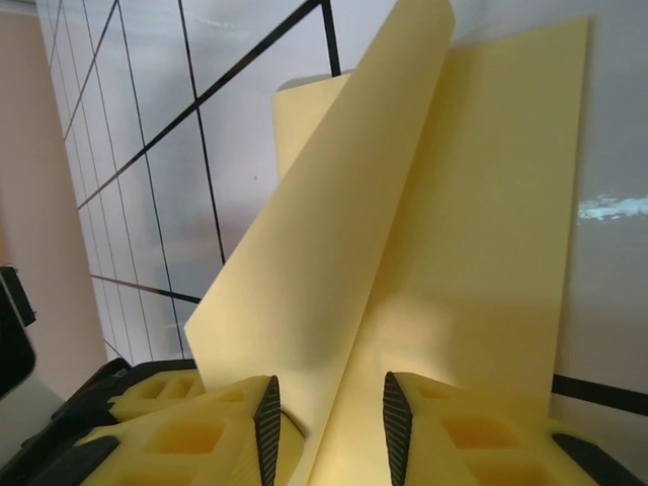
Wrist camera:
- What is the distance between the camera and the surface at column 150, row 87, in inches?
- ~9.4 inches.
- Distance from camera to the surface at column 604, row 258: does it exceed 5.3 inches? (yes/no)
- No.
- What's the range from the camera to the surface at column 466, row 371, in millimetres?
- ~94 millimetres.
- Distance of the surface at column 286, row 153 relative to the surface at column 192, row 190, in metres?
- ~0.094 metres.
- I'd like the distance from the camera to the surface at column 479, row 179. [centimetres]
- ~8.3 centimetres.
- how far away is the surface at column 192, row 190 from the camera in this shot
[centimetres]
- ~21.2 centimetres.
